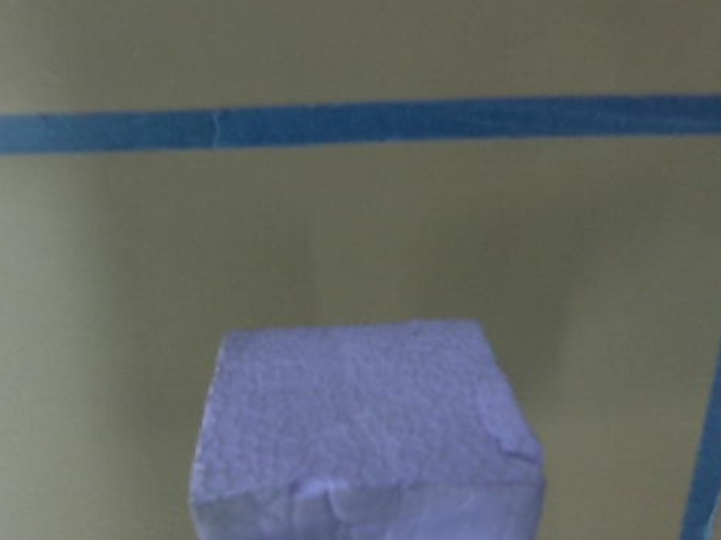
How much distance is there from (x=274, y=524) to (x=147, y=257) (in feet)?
0.364

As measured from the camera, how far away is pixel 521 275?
22.3 cm

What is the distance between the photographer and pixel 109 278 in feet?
0.711

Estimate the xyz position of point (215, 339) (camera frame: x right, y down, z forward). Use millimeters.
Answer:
(-44, 21, 225)

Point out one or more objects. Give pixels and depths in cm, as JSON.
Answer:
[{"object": "purple block", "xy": [363, 518], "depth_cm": 12.7}]

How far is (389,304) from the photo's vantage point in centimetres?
22.5

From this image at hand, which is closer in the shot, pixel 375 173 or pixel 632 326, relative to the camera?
pixel 375 173

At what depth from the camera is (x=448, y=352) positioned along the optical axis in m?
0.160

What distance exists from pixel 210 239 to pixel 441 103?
7.5cm

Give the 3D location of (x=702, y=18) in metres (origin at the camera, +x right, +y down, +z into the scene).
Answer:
(0.088, -0.065, 0.201)

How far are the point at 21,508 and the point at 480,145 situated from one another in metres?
0.188

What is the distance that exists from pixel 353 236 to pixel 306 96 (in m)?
0.042

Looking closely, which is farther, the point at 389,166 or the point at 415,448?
the point at 389,166

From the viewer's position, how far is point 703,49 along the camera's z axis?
20.3 cm

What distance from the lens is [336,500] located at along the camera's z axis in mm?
126

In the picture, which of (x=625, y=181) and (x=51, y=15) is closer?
(x=51, y=15)

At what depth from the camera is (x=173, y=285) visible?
21.9cm

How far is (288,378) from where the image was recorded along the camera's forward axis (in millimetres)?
155
